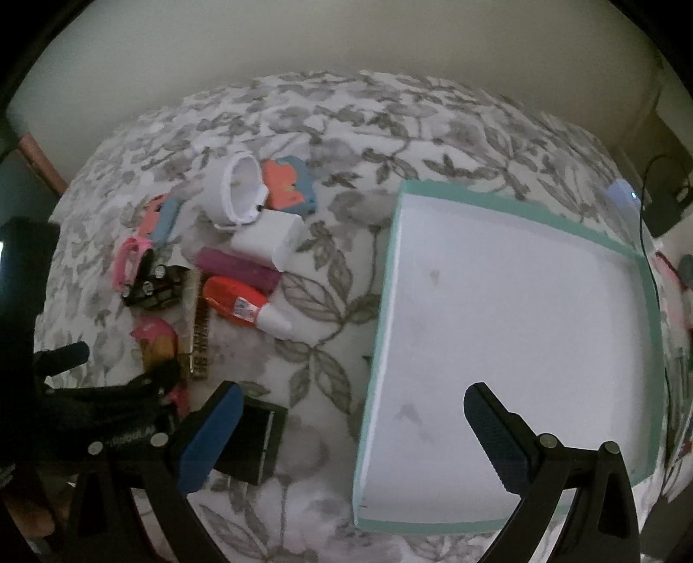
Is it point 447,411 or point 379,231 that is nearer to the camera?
point 447,411

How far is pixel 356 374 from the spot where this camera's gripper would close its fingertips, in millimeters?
42

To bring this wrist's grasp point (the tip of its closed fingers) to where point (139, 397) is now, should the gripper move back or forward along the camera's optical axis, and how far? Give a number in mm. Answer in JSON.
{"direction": "back", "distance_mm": 19}

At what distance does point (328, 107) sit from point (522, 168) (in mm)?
255

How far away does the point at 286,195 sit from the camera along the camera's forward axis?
7.94 inches

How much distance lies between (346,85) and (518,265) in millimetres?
359

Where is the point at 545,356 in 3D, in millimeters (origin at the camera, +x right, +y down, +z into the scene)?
(146, 39, 159)

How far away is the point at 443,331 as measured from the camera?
17.3 cm

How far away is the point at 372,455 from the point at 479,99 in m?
0.480

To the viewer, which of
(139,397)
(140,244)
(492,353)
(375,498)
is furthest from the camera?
(140,244)

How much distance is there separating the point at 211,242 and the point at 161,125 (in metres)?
0.424

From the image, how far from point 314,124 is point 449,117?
0.564ft

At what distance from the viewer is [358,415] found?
0.161 metres

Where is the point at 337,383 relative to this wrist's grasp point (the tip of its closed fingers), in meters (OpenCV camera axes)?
(-0.010, 0.014, 0.040)

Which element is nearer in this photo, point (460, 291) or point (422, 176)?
point (460, 291)

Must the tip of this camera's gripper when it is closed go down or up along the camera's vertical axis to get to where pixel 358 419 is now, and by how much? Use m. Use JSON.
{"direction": "down", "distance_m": 0.037}

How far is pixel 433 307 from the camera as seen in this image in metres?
0.179

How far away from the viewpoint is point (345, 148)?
23.8 cm

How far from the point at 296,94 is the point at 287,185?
246 millimetres

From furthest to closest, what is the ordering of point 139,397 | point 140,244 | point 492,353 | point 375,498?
point 140,244
point 492,353
point 375,498
point 139,397

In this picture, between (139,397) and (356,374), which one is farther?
(356,374)

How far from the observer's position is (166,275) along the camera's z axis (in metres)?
0.173

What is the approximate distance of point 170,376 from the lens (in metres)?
0.142

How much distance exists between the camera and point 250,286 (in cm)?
18.8

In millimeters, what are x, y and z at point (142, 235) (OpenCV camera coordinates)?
(-214, -71, 206)

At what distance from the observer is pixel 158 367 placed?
0.474 ft

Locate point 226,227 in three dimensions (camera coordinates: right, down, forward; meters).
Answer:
(-0.093, -0.057, 0.177)
